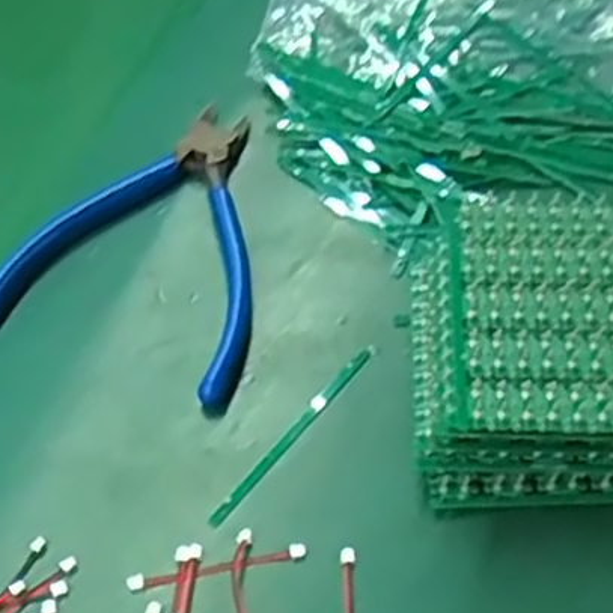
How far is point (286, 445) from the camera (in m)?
0.358
